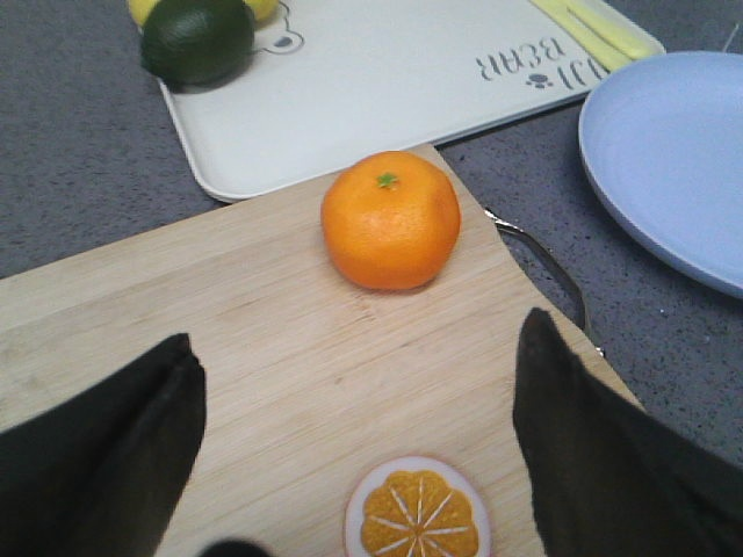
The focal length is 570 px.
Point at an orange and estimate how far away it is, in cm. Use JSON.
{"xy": [390, 217], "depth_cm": 27.5}
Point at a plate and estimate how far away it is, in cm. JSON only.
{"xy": [662, 122], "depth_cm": 41.3}
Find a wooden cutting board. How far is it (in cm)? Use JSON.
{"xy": [337, 377], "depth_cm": 27.6}
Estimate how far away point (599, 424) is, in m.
0.089
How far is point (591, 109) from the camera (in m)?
0.389
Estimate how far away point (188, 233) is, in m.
0.329
